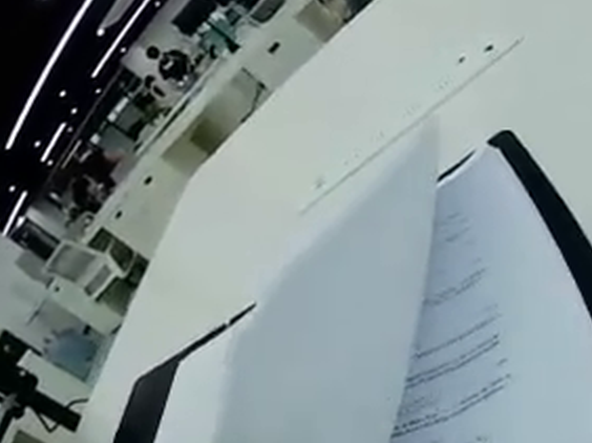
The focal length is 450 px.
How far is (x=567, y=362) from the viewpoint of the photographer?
0.488 ft

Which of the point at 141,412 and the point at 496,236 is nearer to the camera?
the point at 496,236

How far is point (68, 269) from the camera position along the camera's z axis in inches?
121.15

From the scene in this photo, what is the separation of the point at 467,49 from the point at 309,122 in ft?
0.960

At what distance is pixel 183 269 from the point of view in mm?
660

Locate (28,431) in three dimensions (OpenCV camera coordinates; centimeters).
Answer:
(-116.2, 93.0, 154.5)

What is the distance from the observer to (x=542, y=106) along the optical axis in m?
0.272

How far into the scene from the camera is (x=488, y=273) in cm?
21.5

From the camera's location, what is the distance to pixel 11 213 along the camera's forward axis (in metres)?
4.870

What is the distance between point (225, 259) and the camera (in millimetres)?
547

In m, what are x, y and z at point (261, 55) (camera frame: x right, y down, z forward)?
(-0.150, -0.876, 2.230)

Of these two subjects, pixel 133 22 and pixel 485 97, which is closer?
pixel 485 97

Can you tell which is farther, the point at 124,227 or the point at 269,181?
the point at 124,227

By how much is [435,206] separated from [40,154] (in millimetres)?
5909

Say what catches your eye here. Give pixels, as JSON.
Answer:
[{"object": "lifted page", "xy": [341, 318]}]

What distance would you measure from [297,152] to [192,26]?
5.408 m

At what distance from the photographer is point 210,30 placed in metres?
5.289

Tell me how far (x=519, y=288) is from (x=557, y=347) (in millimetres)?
41
